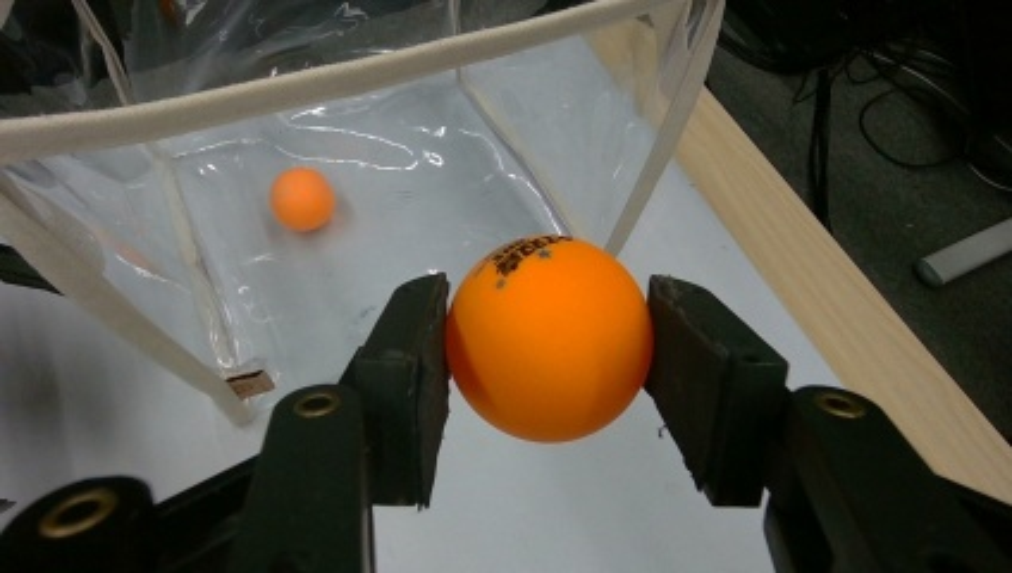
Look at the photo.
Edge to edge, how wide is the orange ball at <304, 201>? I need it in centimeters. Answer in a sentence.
The real width of the orange ball at <304, 201> is roughly 3.9 cm.

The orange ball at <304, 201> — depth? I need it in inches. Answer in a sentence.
Relative to the camera, the orange ball at <304, 201> sits at a depth of 12.7 in.

